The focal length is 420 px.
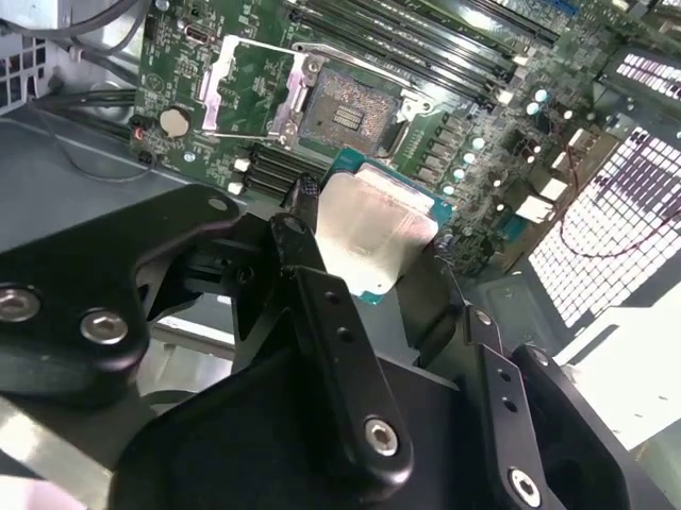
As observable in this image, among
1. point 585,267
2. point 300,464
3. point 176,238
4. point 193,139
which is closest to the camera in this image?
point 300,464

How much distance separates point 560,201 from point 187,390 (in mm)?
339

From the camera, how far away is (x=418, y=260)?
0.493 feet

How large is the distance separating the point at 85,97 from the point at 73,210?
0.100 meters

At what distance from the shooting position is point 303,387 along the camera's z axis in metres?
0.073

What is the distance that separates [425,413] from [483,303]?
247mm

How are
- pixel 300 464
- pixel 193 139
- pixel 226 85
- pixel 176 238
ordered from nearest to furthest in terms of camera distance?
pixel 300 464
pixel 176 238
pixel 226 85
pixel 193 139

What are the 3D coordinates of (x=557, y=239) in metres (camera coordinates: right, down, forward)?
(0.154, -0.010, 0.297)

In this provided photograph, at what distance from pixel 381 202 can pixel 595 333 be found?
6.72 inches

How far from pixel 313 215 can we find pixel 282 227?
1.9 centimetres

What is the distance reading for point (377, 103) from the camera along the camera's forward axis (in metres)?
0.289

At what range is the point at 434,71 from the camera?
0.278m

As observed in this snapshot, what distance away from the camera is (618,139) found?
26.8cm

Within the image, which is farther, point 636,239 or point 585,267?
point 585,267

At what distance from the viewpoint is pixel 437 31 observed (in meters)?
0.263

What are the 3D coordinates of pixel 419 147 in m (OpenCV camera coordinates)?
(0.060, -0.078, 0.309)

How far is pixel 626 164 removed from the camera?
25.8 cm

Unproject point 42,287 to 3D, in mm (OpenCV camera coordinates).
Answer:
(-43, 5, 61)

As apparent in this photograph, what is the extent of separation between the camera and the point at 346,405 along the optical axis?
2.47 inches

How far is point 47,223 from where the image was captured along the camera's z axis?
235mm

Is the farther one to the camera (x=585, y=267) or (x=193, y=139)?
(x=193, y=139)

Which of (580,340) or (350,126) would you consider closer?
(580,340)

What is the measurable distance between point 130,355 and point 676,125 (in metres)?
0.290
